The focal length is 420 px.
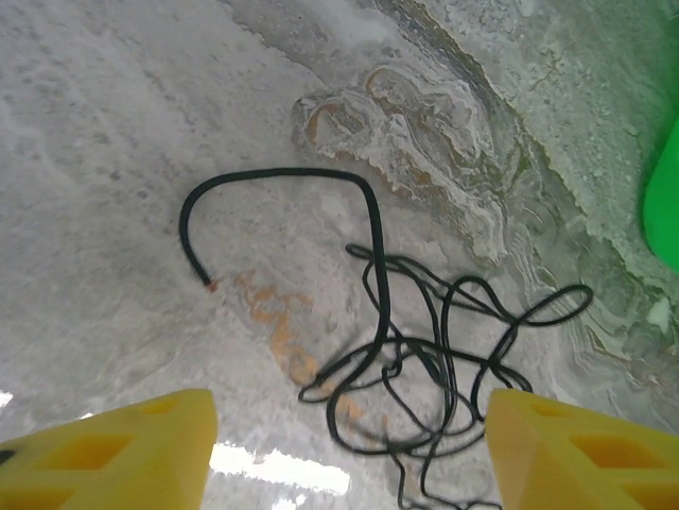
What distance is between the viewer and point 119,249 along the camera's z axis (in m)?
0.117

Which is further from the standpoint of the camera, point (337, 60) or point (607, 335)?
point (607, 335)

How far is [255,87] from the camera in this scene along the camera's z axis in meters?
0.126

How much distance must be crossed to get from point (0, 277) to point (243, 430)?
83mm

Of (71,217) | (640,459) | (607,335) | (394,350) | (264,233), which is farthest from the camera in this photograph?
(607,335)

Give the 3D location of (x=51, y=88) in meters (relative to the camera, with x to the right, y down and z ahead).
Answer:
(-0.075, -0.043, 0.106)

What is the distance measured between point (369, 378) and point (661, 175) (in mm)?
168

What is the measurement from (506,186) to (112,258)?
0.478ft

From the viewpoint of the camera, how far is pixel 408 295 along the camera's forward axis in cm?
15.8

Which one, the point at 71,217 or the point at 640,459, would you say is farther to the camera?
the point at 71,217

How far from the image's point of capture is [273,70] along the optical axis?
0.419 ft

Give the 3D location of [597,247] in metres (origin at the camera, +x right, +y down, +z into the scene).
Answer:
(0.122, -0.004, 0.199)

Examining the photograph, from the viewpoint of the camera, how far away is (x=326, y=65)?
0.134 meters

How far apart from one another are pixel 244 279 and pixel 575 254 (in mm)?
152

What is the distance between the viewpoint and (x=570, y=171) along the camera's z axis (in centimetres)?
18.5

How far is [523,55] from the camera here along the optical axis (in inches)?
6.55

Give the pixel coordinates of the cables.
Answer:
(382, 319)

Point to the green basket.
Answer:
(663, 202)

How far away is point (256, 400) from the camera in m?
0.139
